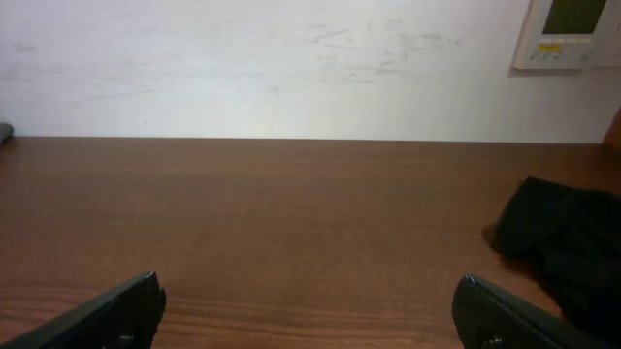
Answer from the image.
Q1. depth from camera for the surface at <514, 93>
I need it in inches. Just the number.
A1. 22.4

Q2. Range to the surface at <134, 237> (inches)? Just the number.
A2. 14.8

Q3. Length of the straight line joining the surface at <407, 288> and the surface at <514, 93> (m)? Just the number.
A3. 0.462

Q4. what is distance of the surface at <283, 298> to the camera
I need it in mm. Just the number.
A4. 300

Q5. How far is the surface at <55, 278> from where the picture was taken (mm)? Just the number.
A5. 320

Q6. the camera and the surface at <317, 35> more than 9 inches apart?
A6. yes

